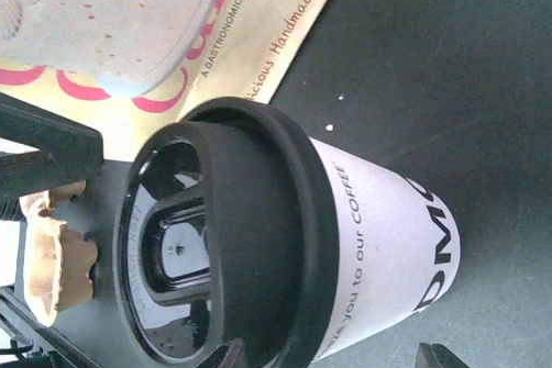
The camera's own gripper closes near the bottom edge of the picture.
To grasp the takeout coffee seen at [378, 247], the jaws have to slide right.
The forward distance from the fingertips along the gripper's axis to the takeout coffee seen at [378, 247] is 3.7 cm.
